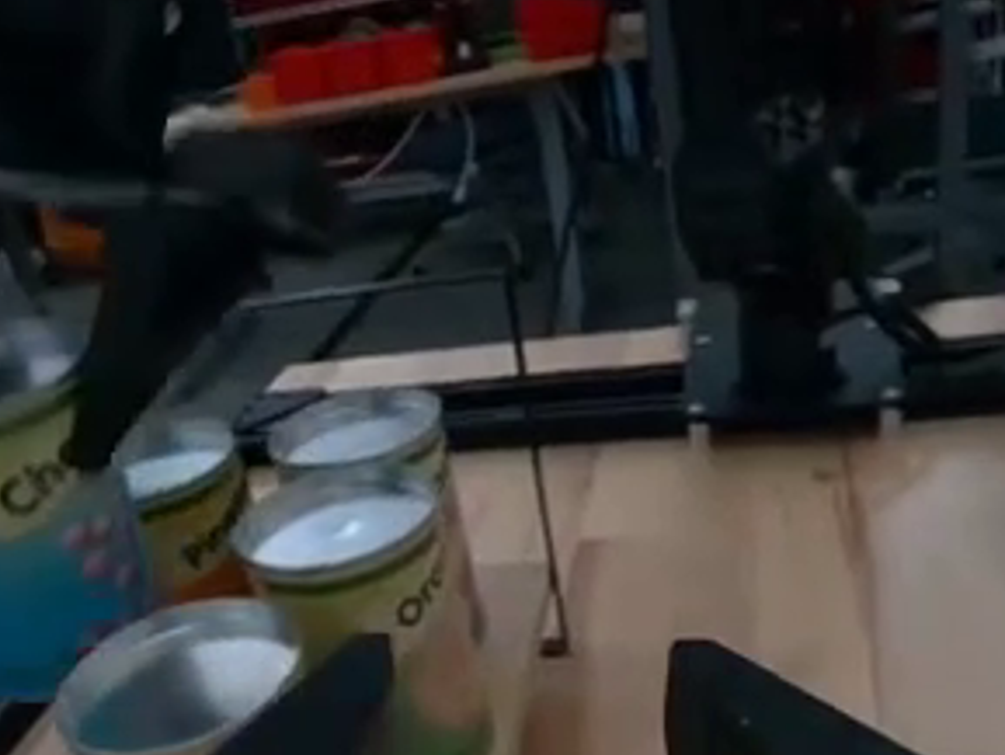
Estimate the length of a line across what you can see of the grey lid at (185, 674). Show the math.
True size ≈ 6.6 cm
Opposite edges: (59, 731), (291, 628)
Size in the image = √((291 - 59)² + (731 - 628)²) = 254 px
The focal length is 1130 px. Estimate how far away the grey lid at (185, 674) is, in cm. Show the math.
Distance from the camera = focal length × true size / size in the image = 1130 × 6.6 / 254 = 29.4 cm
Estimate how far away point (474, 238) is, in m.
3.447
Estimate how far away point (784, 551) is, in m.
0.557
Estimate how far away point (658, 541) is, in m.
0.590
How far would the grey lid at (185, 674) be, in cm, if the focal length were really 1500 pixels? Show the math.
Distance from the camera = focal length × true size / size in the image = 1500 × 6.6 / 254 = 39.0 cm
